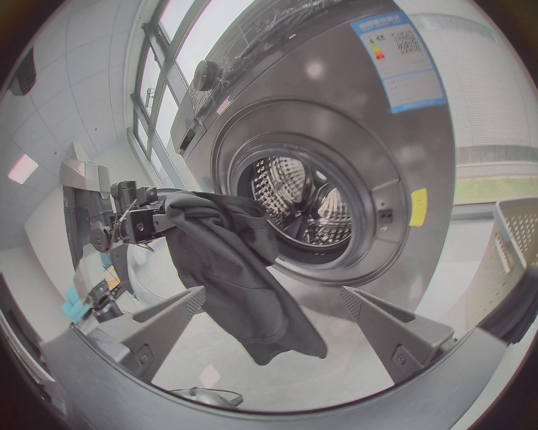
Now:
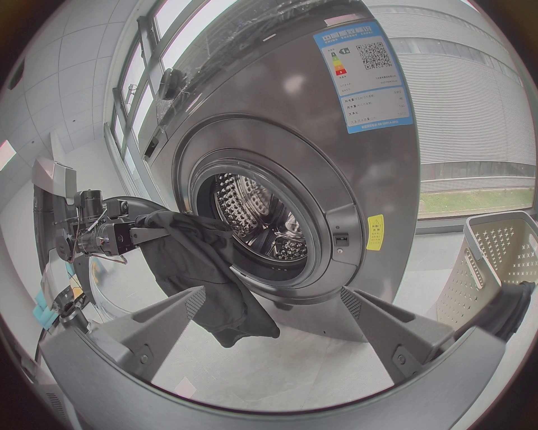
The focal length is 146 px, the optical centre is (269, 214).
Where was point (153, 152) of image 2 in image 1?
[189, 144]
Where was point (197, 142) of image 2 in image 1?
[238, 129]
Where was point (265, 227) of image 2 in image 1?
[297, 214]
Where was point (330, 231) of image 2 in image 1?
[375, 209]
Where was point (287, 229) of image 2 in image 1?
[319, 216]
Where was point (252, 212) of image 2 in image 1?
[285, 200]
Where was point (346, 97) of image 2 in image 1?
[388, 80]
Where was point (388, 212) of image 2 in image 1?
[430, 186]
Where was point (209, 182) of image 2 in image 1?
[249, 170]
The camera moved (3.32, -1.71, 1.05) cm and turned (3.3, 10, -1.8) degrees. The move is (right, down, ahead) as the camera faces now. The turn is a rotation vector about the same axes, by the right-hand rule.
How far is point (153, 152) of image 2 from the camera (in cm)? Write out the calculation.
Match in image 1: (189, 144)
Lens distortion: too large to triangulate
Depth by eye: about 30.5 cm
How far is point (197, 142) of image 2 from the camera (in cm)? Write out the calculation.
Match in image 1: (238, 129)
Lens distortion: too large to triangulate
Depth by eye: about 22.5 cm
